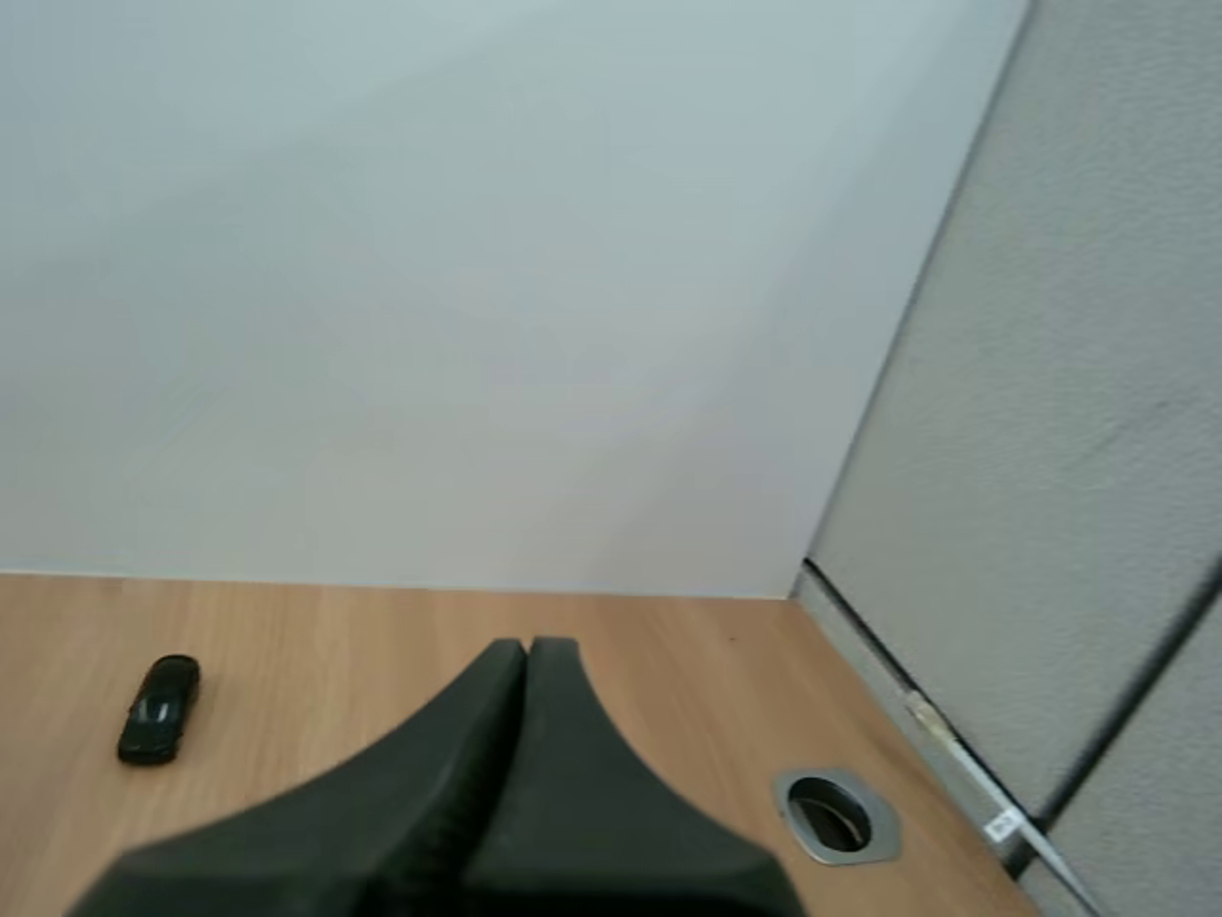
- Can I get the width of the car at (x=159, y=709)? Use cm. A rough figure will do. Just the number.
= 3
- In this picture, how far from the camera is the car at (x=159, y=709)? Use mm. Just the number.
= 393
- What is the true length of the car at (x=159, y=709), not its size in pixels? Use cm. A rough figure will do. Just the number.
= 6
